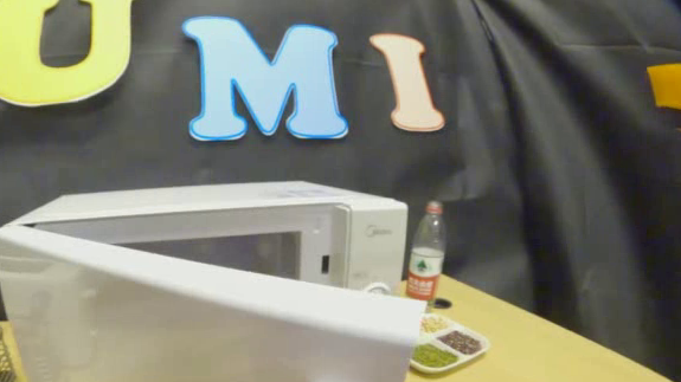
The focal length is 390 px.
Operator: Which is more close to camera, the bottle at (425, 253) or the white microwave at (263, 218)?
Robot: the white microwave
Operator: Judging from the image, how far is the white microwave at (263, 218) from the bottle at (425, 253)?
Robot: about 42.0cm
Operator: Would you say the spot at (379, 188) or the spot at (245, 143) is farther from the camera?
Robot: the spot at (379, 188)
